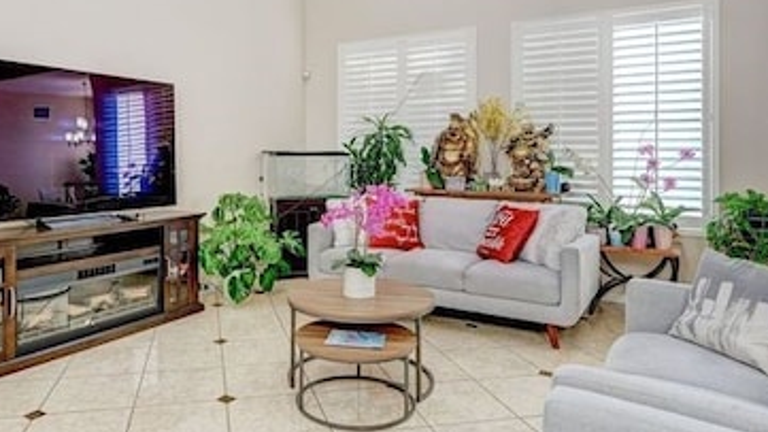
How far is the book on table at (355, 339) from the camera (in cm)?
262.7
